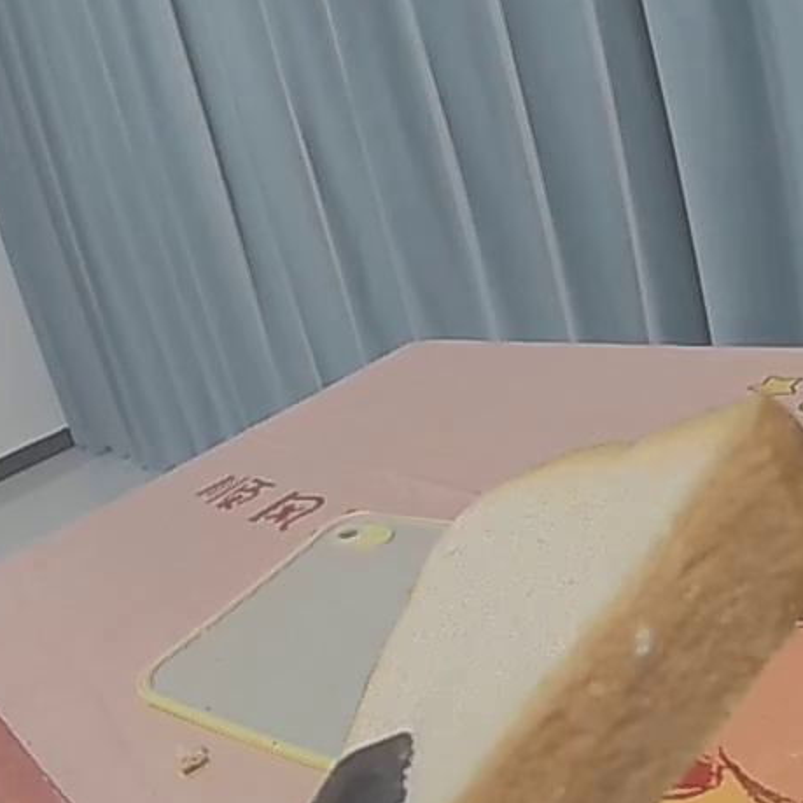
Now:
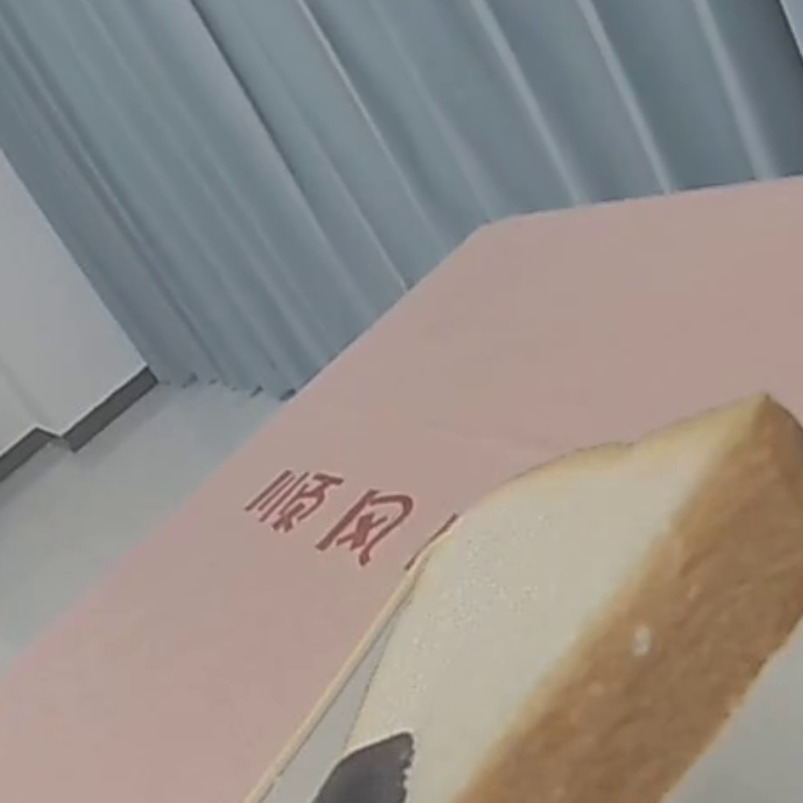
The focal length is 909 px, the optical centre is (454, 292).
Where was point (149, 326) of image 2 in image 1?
[79, 389]
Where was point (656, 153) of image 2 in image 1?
[569, 323]
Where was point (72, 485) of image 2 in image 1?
out of view
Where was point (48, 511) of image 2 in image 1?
out of view
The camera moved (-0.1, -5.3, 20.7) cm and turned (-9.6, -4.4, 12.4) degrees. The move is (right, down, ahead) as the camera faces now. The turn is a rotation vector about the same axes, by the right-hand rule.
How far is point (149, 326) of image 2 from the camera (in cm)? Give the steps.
Match in image 1: (79, 389)
Lens distortion: too large to triangulate
Depth by eye ≈ 327.6 cm
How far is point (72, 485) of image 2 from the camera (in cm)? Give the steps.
Match in image 1: out of view, so can't triangulate
Depth by eye ≈ 311.7 cm
